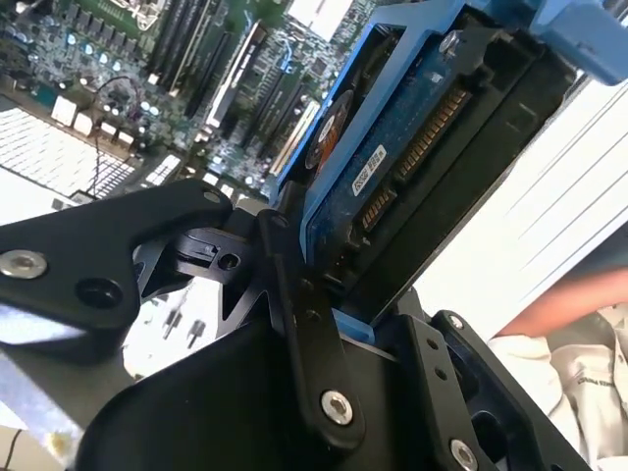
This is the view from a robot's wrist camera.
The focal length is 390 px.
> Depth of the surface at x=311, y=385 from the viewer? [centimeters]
6.6cm
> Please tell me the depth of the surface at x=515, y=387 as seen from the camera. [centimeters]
9.9cm
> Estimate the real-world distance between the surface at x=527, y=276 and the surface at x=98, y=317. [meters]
0.557m
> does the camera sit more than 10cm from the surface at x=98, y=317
Nope
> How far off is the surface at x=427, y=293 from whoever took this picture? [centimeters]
52.8cm
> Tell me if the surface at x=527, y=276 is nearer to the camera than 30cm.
Nope
